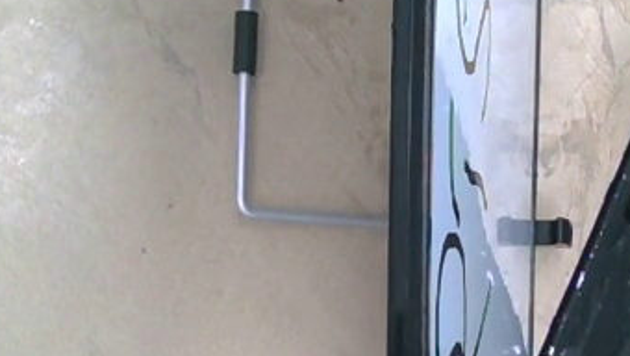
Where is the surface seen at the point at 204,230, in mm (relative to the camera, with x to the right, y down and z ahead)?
(-45, 23, 353)

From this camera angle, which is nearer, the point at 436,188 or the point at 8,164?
the point at 436,188

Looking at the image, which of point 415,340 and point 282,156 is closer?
point 415,340

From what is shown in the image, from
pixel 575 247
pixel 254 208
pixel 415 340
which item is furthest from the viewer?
pixel 575 247

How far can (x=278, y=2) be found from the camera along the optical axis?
1.223 feet

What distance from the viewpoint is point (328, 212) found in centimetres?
37.3

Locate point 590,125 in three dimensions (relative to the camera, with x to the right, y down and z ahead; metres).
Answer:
(0.154, -0.031, 0.434)

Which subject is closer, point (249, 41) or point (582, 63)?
point (249, 41)

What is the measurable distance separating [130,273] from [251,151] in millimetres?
73

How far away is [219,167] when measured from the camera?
1.174 feet

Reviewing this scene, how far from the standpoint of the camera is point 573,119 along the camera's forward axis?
0.430 metres

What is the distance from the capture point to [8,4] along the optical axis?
1.102 ft

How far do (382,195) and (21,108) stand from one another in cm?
15.4

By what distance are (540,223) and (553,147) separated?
0.043 m

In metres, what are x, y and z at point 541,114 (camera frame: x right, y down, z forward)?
(0.123, -0.035, 0.424)

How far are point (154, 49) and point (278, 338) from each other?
0.436ft

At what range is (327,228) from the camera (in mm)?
372

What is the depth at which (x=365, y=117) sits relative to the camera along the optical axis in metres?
0.383

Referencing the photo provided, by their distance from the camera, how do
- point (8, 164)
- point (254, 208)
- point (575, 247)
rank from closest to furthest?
point (8, 164), point (254, 208), point (575, 247)

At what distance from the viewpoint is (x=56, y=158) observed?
13.23 inches

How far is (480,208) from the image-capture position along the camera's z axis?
160mm

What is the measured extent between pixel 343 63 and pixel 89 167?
0.396 feet

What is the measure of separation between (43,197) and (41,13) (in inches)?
2.78
